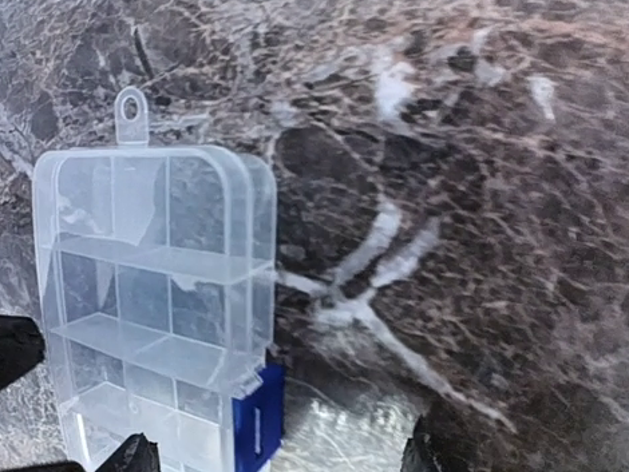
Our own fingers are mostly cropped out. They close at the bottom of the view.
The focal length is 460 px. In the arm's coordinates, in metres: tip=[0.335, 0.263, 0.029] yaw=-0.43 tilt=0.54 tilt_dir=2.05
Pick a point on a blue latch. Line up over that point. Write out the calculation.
Blue latch: pixel (257, 413)
Where the gripper would land: (309, 424)
Offset right in the image ~ -0.007 m
Offset up in the image ~ 0.009 m
Image right, in the arm's axes = (cos(yaw), sin(yaw)) = (cos(-0.43), sin(-0.43)) = (0.909, -0.417)
Image up, in the arm's axes = (-sin(yaw), cos(yaw)) = (0.417, 0.909)
Move = offset right * image right + offset up * image up = -0.007 * (0.909, -0.417) + 0.009 * (0.417, 0.909) = (-0.003, 0.011) m
Goal = tip + move = (0.335, 0.263) + (-0.003, 0.011) = (0.332, 0.274) m
Length of the move = sqrt((-0.003)**2 + 0.011**2) = 0.011 m
Lined up before moving (within 0.02 m)? 0.011 < 0.02, so yes
